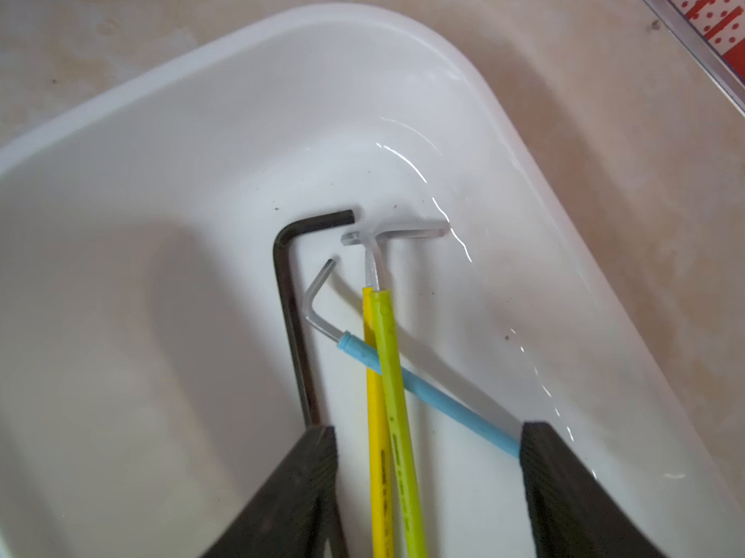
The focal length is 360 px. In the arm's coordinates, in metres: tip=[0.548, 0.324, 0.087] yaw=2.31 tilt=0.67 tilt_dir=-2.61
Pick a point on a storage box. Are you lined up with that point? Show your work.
Storage box: pixel (73, 168)
Spot straight below the gripper: (405, 413)
Error right in the picture ≈ -0.102 m
Error up in the picture ≈ 0.073 m
Picture right, in the arm's axes = (cos(yaw), sin(yaw)) = (cos(2.31), sin(2.31)) = (-0.674, 0.739)
Picture up, in the arm's axes = (-sin(yaw), cos(yaw)) = (-0.739, -0.674)
Move = error right × picture right + error up × picture up = -0.102 × (-0.674, 0.739) + 0.073 × (-0.739, -0.674) = (0.015, -0.125) m
Target = tip + move = (0.548, 0.324) + (0.015, -0.125) = (0.563, 0.199) m
Distance to move = √(0.015² + (-0.125)²) = 0.126 m
Lined up (within 0.02 m)? 0.126 ≥ 0.02, so no
